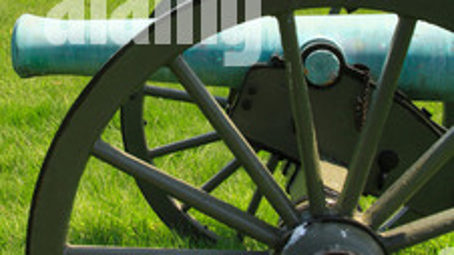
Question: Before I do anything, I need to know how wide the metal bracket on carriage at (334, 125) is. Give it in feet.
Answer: 1.5

